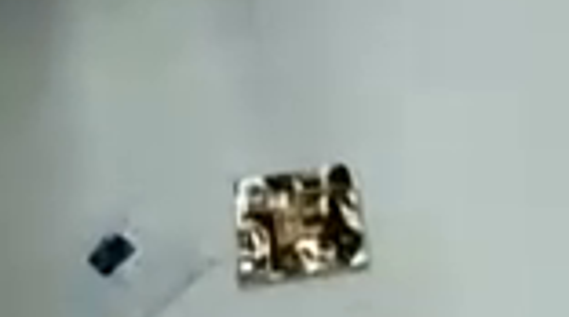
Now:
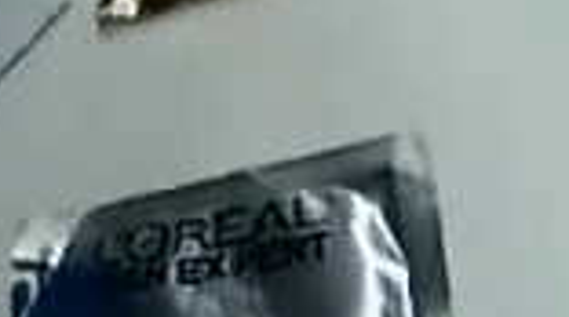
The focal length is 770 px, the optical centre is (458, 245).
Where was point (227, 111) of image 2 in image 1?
out of view
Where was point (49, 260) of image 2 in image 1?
out of view
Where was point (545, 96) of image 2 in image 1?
out of view
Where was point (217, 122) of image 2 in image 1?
out of view
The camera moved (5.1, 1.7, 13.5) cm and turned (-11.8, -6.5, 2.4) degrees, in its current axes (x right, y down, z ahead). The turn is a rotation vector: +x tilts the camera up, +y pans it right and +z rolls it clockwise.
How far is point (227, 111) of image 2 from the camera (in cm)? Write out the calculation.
In image 1: out of view, so can't triangulate
Depth by eye ≈ 19.8 cm
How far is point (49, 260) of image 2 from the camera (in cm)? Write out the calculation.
In image 1: out of view, so can't triangulate
Depth by eye ≈ 18.6 cm
